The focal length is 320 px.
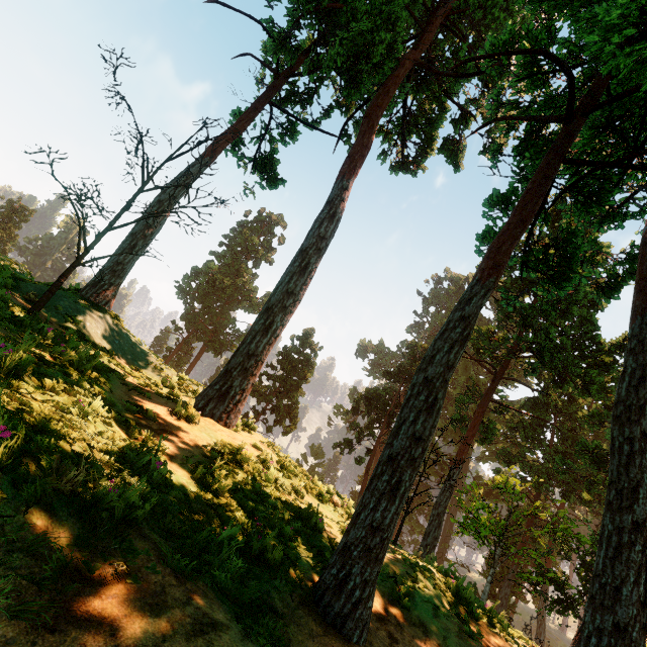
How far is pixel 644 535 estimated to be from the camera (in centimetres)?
858

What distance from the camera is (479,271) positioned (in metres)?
6.57

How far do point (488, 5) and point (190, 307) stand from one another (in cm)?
4728

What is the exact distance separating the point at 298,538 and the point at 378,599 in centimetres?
188

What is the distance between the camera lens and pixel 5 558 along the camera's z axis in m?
2.01

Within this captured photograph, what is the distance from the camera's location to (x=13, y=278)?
974 cm

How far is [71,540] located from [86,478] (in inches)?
24.7

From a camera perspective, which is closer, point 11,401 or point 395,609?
point 11,401

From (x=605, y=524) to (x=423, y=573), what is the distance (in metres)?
5.86

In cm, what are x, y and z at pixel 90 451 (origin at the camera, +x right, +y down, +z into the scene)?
(-279, 153, 387)

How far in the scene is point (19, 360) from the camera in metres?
4.19

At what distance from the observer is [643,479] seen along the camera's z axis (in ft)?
29.5

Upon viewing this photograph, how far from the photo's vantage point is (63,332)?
27.3 ft

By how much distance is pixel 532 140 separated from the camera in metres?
10.8

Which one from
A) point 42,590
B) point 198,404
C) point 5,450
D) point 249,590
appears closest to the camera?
point 42,590

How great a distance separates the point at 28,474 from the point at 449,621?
789 cm

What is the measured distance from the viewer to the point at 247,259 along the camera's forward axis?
2222 inches

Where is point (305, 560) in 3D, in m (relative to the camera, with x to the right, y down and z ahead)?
(-0.31, 4.10, 5.59)

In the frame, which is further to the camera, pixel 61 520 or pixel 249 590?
pixel 249 590

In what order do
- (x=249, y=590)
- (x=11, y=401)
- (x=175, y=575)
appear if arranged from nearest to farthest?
1. (x=175, y=575)
2. (x=11, y=401)
3. (x=249, y=590)

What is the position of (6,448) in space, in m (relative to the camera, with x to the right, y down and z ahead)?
(-2.39, 0.94, 2.44)

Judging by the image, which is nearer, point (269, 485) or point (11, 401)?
point (11, 401)

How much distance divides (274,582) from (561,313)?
2923cm
